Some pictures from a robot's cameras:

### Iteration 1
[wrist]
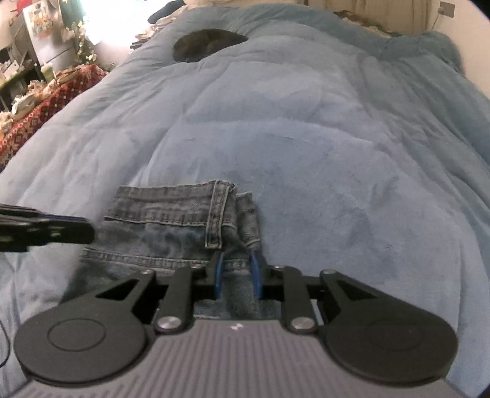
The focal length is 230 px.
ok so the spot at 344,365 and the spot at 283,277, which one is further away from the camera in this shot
The spot at 283,277

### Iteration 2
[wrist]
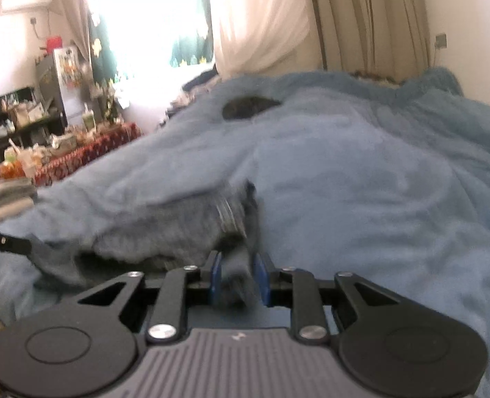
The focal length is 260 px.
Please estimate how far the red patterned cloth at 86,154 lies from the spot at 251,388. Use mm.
About 1588 mm
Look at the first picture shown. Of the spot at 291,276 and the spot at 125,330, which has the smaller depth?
The spot at 125,330
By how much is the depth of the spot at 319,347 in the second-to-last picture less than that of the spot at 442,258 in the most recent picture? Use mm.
168 mm
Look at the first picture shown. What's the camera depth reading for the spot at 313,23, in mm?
About 813 mm
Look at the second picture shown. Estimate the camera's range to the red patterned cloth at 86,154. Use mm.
About 1290 mm
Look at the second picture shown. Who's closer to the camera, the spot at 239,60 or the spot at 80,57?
The spot at 239,60
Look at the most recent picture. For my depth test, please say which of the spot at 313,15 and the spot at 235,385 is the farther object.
The spot at 313,15
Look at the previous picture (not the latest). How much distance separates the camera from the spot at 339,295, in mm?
About 70 mm
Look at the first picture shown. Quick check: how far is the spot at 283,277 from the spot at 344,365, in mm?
About 56 mm
